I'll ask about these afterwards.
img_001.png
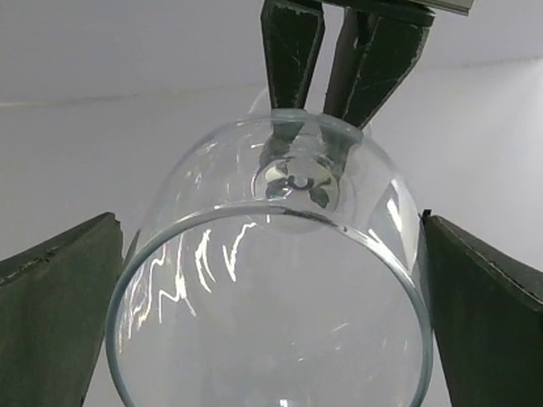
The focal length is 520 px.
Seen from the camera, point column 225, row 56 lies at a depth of 65.8 centimetres.
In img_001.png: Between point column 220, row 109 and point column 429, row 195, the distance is 31.0 centimetres.
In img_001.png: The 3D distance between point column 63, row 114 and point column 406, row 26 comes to 61.7 centimetres.
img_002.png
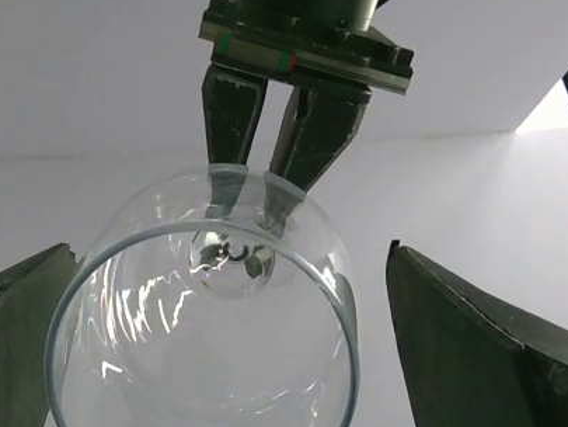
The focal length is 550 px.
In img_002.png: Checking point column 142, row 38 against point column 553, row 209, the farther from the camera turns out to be point column 553, row 209.
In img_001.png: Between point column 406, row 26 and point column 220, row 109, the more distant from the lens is point column 220, row 109.
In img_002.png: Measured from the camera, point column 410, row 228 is 75.1 centimetres away.
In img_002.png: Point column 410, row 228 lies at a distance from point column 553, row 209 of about 21.9 centimetres.
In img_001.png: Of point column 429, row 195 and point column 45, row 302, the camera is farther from point column 429, row 195.
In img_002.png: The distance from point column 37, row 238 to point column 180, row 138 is 21.9 centimetres.
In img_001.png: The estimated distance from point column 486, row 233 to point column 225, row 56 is 41.1 centimetres.
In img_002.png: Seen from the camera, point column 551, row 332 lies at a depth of 9.2 centimetres.
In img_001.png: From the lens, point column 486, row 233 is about 67.1 centimetres away.
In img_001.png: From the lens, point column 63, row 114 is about 69.7 centimetres away.
